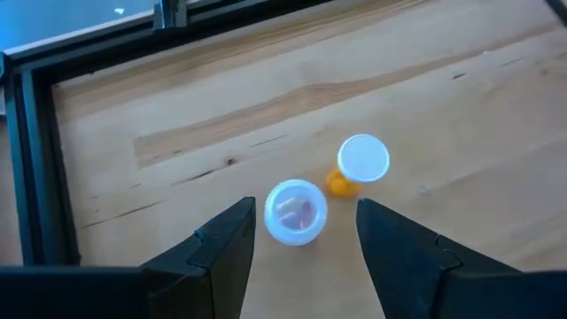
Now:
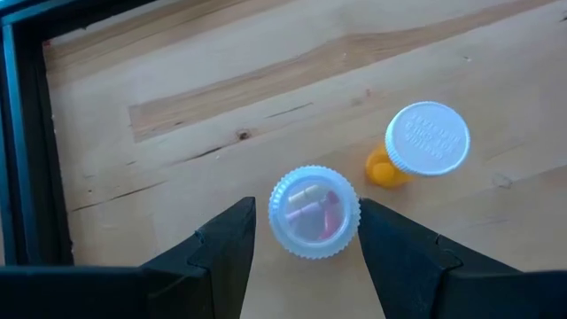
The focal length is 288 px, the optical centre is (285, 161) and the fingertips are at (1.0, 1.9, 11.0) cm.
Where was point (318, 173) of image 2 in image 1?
[298, 184]
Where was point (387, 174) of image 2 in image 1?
[342, 187]
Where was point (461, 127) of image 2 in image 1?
[383, 150]
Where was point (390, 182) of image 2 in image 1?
[345, 193]
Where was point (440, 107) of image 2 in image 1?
[370, 138]
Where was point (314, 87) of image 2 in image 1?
[285, 123]
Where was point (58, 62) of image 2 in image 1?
[67, 102]
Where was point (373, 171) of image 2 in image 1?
[332, 186]
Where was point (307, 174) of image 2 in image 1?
[291, 185]
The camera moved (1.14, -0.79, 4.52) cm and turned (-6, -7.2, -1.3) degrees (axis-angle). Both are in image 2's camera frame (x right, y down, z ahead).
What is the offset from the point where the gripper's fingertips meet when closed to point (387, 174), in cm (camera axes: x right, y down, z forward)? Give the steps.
Match in image 1: (342, 187)
Lens distortion: small
Without the rotation = (342, 187) rotated by (6, 7.2, 1.3) degrees = (380, 159)
Disparity in y = 159 − 174 = -15 px
Pixels from centre = 159 − 161 = -2 px
Depth = (focal length × move down − pixels from centre × move ahead) ÷ disparity = (288 × (-0.79) − (-2) × 4.52) ÷ (-15) = (-227.52 − (-9.04)) ÷ (-15) = -218.48 ÷ (-15) = 14.6 cm
Right of the camera = (x − centre x) × depth ÷ focal length = (387 − 285) × 14.6 ÷ 288 = 5.2 cm
Down from the camera = (y − centre y) × depth ÷ focal length = (174 − 161) × 14.6 ÷ 288 = 0.7 cm
From the fingertips = (right, down, depth) − fingertips = (5.2, 0.7, 14.6) − (1.0, 1.9, 11.0) = (4.2, -1.2, 3.6) cm
Between the fingers? no
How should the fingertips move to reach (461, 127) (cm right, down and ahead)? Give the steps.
Match in image 1: (383, 150)
Lens distortion: small
Without the rotation = (383, 150) rotated by (6, 7.2, 1.3) degrees = (427, 121)
Disparity in x = 427 − 461 = -34 px
Pixels from centre = 427 − 285 = 142 px
Depth = (focal length × move right − pixels from centre × move ahead) ÷ disparity = (288 × 1.14 − 142 × 4.52) ÷ (-34) = (328.32 − 641.84) ÷ (-34) = -313.52 ÷ (-34) = 9.2 cm
Right of the camera = (x − centre x) × depth ÷ focal length = (461 − 285) × 9.2 ÷ 288 = 5.6 cm
Down from the camera = (y − centre y) × depth ÷ focal length = (127 − 161) × 9.2 ÷ 288 = -1.1 cm
From the fingertips = (right, down, depth) − fingertips = (5.6, -1.1, 9.2) − (1.0, 1.9, 11.0) = (4.6, -3.0, -1.8) cm
Between the fingers? no
